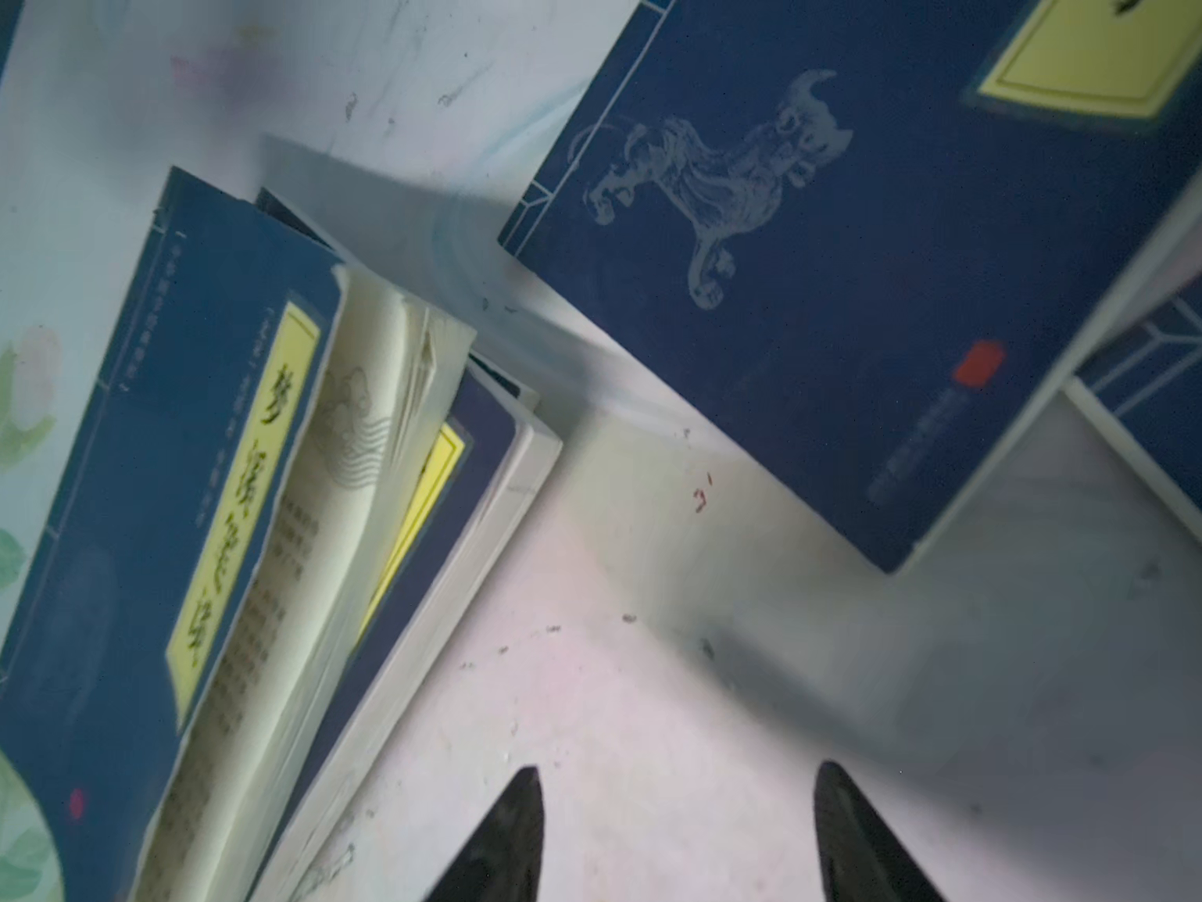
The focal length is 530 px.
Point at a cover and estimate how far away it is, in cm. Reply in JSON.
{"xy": [150, 549], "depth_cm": 14.4}
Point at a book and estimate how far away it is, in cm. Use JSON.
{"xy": [848, 226], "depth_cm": 11.6}
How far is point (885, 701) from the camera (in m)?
0.116
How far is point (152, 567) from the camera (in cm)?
14.3
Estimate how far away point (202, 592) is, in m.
0.132
